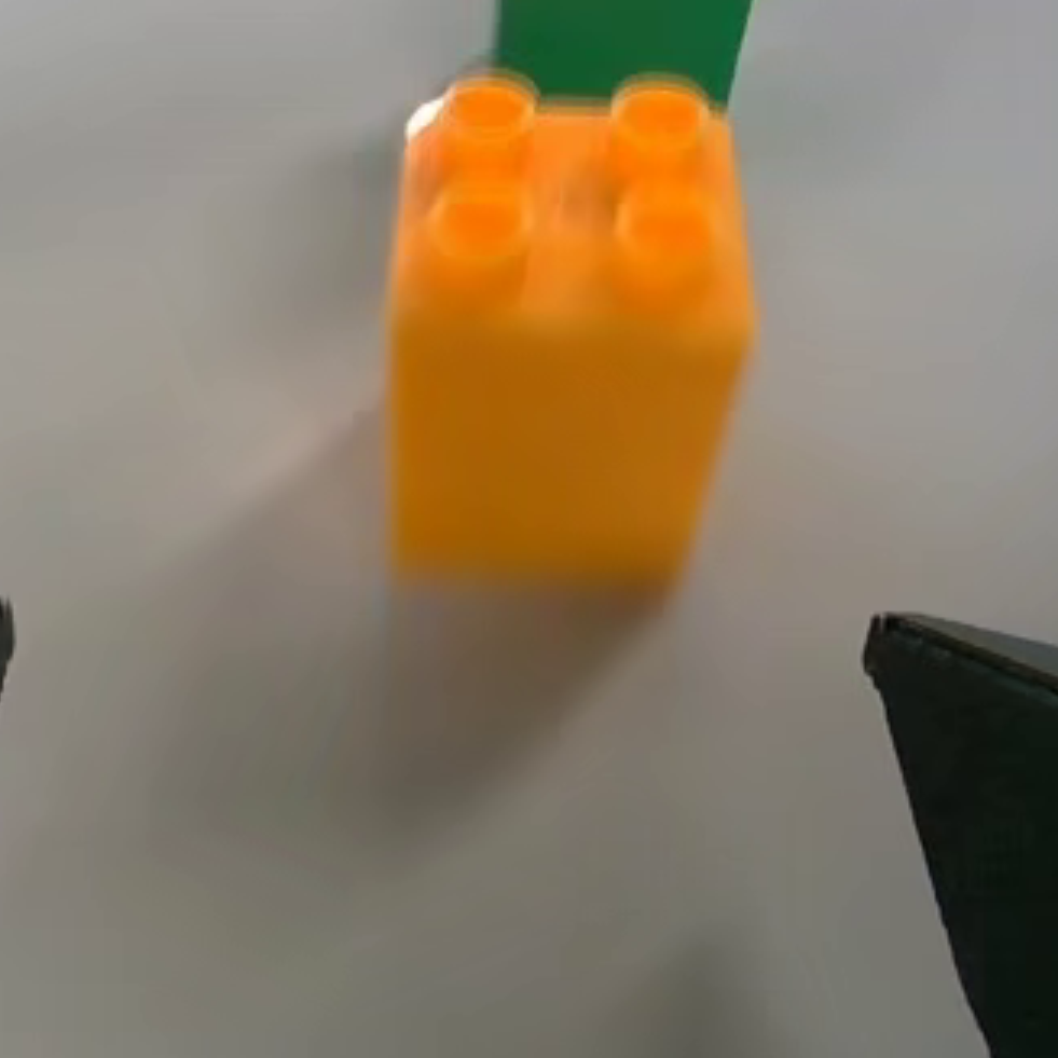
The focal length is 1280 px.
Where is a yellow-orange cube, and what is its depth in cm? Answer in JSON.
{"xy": [571, 299], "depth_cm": 11.3}
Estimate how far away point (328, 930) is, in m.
0.12
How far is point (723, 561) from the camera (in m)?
0.14
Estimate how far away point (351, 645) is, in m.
0.14
